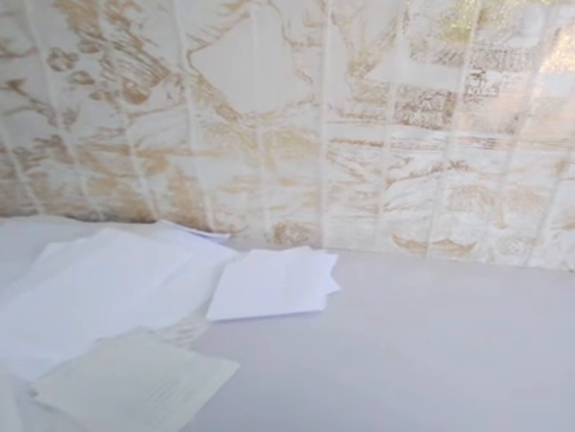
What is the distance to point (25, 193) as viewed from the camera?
0.658 meters

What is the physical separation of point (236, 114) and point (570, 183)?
374 mm

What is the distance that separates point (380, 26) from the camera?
331 millimetres

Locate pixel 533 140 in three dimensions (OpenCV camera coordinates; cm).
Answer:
(23.7, -9.1, 36.2)

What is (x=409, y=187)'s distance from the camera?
461 mm

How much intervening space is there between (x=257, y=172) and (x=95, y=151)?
17.3cm

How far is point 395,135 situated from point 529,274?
317 mm

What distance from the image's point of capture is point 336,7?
13.16 inches

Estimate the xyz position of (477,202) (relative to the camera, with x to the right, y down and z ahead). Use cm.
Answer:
(20.7, -0.9, 45.2)

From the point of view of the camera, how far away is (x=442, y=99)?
1.170 feet

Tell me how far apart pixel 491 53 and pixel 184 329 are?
1.418 feet

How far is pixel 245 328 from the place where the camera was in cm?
47.2

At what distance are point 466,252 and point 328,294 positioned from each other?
0.176 metres

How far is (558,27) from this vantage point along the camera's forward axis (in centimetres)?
26.6

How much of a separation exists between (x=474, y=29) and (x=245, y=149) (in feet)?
0.956

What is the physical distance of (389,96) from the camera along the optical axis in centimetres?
37.6

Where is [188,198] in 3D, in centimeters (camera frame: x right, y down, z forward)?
(-10.5, -3.3, 57.9)

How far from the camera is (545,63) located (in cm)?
29.4
